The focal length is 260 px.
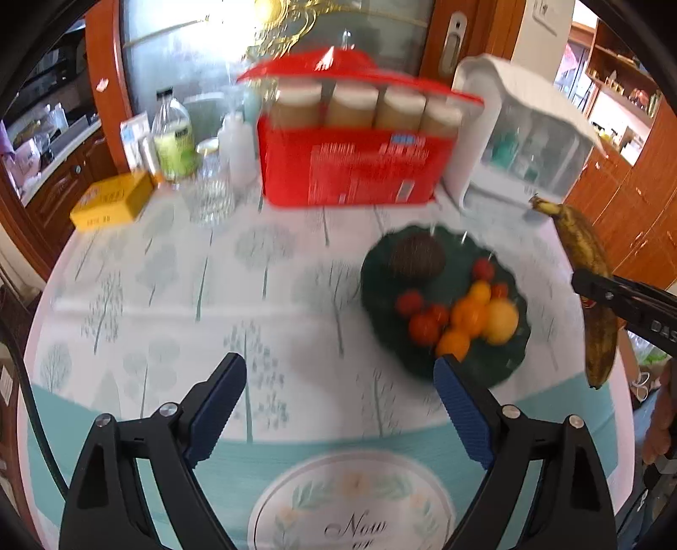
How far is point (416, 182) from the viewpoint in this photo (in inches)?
14.67

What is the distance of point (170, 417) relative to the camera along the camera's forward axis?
0.063 meters

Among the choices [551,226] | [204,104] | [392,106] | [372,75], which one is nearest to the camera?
[372,75]

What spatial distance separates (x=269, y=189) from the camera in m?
0.360

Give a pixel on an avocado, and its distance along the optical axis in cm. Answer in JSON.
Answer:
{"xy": [416, 256], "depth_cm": 29.0}

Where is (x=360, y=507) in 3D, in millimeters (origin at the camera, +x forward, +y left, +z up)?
(179, -23, -209)

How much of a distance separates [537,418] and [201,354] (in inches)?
16.62

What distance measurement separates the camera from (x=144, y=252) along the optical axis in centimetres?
31.6

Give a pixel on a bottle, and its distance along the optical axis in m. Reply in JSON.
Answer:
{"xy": [174, 135], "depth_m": 0.322}

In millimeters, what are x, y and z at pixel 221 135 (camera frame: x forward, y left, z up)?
(340, 187, 244)

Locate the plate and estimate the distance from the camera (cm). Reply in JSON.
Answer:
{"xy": [456, 262], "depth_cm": 34.7}

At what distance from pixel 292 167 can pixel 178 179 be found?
25.8 centimetres

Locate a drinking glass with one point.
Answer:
(210, 199)

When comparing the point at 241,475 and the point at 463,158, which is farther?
the point at 463,158

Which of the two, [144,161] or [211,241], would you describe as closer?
[211,241]

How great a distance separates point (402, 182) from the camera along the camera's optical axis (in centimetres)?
36.7

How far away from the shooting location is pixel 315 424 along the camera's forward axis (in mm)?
226

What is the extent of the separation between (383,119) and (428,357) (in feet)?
0.970

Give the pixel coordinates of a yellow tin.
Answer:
[112, 201]

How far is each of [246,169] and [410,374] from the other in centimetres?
40.0

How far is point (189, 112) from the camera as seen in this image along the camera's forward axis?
0.341m

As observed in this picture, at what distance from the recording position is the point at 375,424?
0.756 ft

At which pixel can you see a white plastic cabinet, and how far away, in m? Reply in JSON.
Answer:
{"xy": [520, 144], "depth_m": 0.313}
